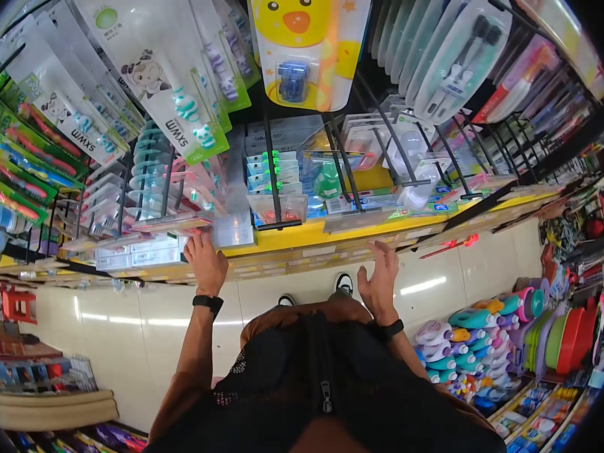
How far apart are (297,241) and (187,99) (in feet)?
1.658

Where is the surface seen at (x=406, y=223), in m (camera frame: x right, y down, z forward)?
(0.298, -0.008, 0.616)

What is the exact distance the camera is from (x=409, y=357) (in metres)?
0.365

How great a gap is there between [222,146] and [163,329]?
1541 millimetres

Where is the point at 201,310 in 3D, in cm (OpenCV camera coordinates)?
(-20.0, 17.1, 41.6)

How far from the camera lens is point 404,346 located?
0.379 m

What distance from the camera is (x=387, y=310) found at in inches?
16.61

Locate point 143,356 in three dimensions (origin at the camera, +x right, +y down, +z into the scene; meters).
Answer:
(-1.066, 0.907, 1.124)

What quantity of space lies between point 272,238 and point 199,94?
483mm

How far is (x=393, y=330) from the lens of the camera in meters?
0.397

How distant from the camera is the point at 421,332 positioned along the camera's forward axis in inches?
47.25

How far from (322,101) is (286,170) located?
0.387 ft

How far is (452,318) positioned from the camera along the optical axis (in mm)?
1207

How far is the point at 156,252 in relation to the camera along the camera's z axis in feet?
1.787

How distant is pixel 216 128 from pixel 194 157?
4.3 centimetres

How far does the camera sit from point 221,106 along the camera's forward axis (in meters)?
0.203

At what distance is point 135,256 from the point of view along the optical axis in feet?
1.762
